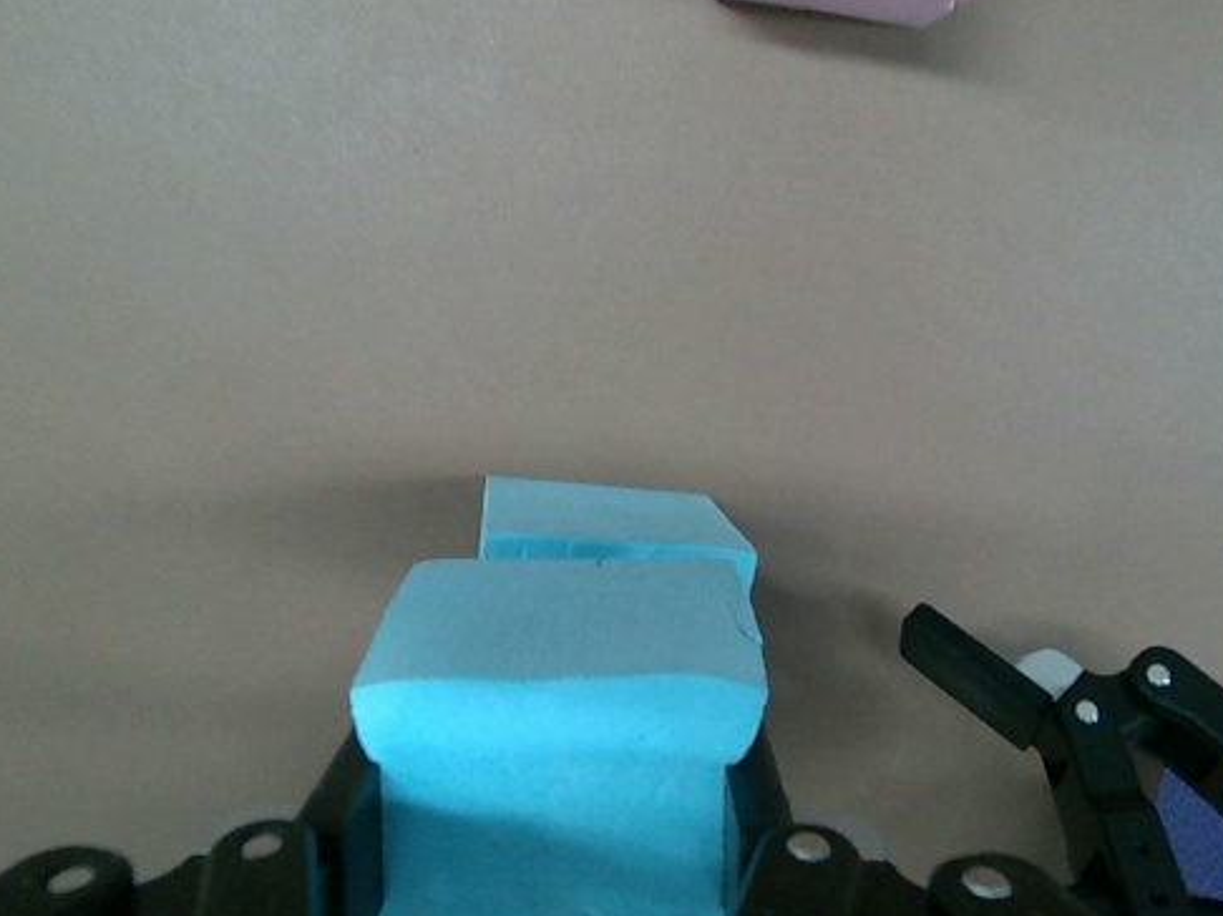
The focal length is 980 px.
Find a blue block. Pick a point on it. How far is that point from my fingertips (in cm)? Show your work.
Where the fingertips would meet: at (560, 762), depth ≈ 16.4 cm
Blue block: at (554, 710), depth ≈ 13.7 cm
Forward = object depth - fingertip depth = 13.7 - 16.4 = -2.7 cm
Right of the fingertips ≈ 0.1 cm
Down from the fingertips ≈ -1.8 cm
Total distance = √(forward² + right² + down²) = √((-2.7)² + 0.1² + (-1.8)²) = 3.2 cm
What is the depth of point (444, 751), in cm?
13.7
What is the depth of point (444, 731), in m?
0.136
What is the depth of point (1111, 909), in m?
0.195
